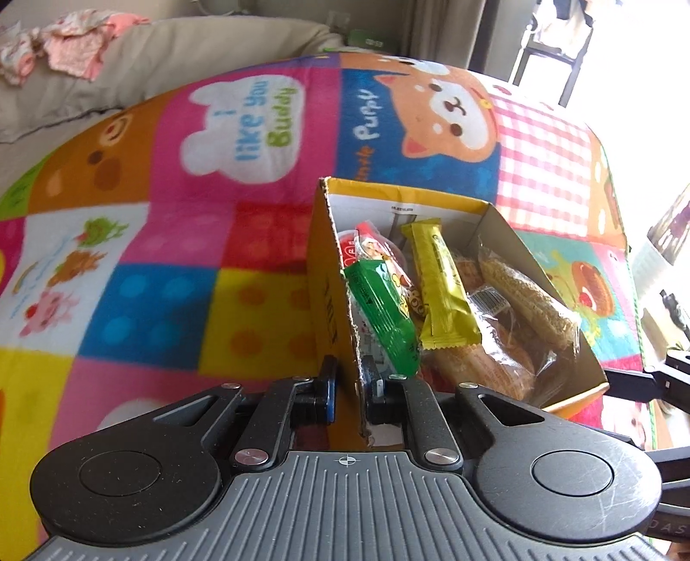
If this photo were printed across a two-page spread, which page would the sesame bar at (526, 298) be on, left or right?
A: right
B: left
A: right
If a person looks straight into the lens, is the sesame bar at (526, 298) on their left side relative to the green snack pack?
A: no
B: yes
B: yes
